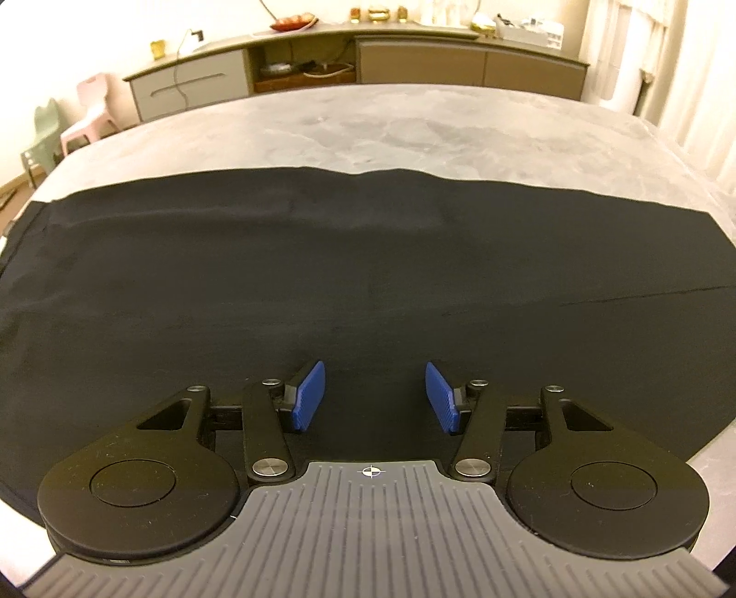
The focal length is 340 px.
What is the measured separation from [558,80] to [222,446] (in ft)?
6.405

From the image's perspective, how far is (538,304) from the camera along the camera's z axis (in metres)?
0.197

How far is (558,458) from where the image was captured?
6.2 centimetres

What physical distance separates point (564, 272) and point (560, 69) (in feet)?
5.740

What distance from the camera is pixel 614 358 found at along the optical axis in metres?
0.171

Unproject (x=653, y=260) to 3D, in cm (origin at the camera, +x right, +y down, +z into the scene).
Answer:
(24.4, -2.6, 23.0)

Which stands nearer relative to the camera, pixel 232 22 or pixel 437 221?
pixel 437 221

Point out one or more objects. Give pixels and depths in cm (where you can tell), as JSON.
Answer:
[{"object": "grey marble table", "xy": [368, 124], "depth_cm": 36.5}, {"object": "black garment", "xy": [350, 258], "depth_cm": 21.9}, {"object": "long sideboard", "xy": [350, 60]}]

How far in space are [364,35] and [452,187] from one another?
4.611ft

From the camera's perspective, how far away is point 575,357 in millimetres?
173

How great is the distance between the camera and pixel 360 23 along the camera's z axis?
52.80 inches

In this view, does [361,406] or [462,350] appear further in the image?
[462,350]

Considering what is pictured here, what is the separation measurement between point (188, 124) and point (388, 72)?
1211 mm

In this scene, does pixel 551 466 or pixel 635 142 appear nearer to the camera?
pixel 551 466

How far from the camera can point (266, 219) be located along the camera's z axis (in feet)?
0.793

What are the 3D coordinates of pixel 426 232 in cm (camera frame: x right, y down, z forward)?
(3.5, -3.9, 23.5)

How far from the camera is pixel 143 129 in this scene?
0.428 meters

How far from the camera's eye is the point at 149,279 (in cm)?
20.6
